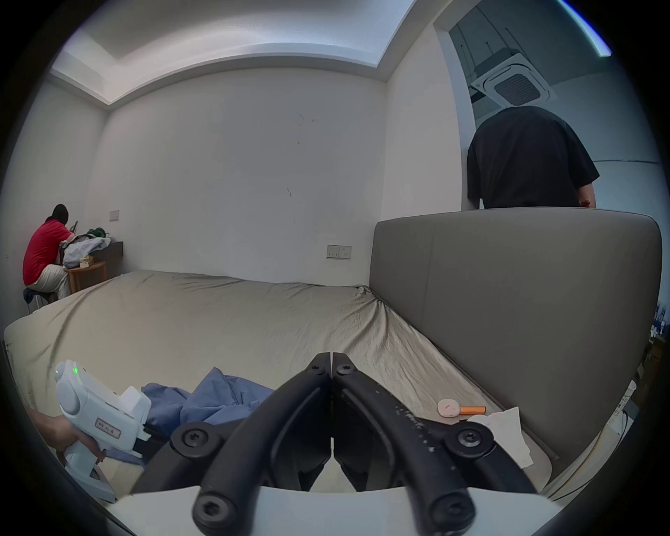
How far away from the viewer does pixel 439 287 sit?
644 millimetres

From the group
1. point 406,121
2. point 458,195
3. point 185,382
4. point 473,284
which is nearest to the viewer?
point 185,382

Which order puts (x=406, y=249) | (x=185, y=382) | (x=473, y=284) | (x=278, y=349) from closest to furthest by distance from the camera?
1. (x=185, y=382)
2. (x=473, y=284)
3. (x=278, y=349)
4. (x=406, y=249)

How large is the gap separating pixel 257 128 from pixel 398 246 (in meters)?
1.33

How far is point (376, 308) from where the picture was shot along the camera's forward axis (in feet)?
3.46

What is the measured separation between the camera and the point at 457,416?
325 mm

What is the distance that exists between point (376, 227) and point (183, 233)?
1477mm

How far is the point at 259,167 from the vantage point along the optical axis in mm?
1250

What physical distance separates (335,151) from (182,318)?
1.42m

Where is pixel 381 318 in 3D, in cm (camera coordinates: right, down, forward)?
(22.1, 24.1, 91.9)

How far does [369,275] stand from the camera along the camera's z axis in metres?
1.44

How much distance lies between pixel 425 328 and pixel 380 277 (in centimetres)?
55.1

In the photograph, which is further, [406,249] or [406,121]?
[406,121]

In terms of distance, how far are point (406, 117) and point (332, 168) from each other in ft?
2.11

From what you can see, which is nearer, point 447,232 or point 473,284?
point 473,284

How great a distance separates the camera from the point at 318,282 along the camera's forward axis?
1458 millimetres

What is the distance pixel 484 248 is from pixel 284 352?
67.2 centimetres

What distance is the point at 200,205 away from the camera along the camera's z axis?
1.22m

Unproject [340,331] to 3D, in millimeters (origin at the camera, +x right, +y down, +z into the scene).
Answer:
(19, 251, 767)

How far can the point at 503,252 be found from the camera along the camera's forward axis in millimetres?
383

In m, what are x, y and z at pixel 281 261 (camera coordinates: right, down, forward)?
(-0.387, -0.053, 1.392)

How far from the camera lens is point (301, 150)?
4.184 ft

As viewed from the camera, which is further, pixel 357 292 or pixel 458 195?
pixel 357 292
